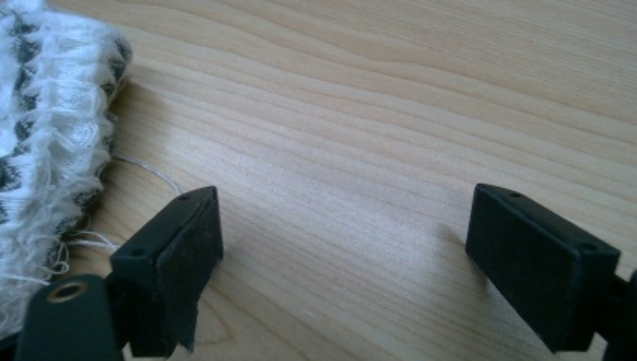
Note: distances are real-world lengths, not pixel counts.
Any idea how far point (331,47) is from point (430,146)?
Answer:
0.066 meters.
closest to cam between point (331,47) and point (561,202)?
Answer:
Point (561,202).
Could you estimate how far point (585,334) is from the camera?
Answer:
0.061 meters.
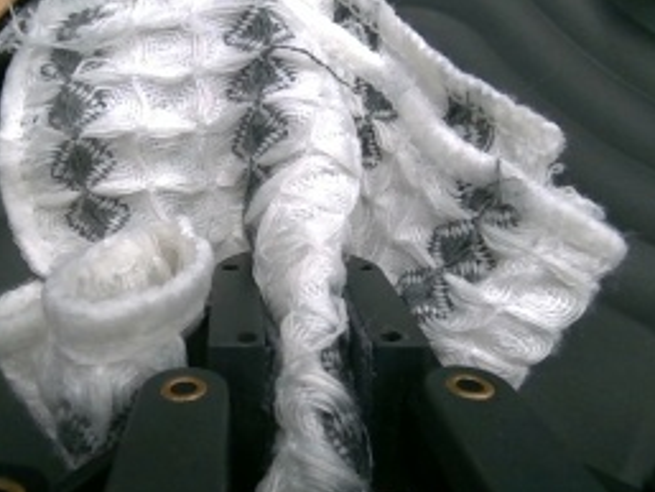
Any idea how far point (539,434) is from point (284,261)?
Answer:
0.046 meters.
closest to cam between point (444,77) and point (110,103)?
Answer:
Point (110,103).
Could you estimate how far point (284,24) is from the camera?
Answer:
0.126 meters.
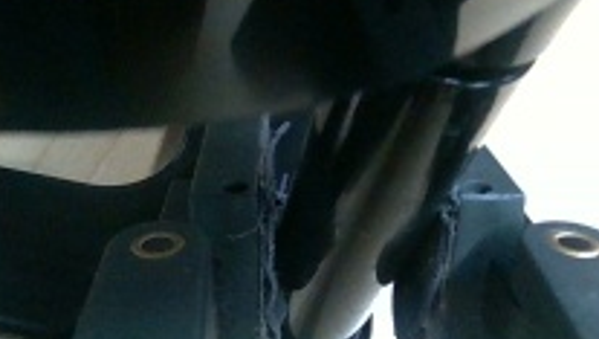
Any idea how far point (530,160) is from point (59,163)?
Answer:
0.105 meters.
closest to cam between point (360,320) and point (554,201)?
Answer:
Point (360,320).
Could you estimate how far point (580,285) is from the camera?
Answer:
0.067 meters.
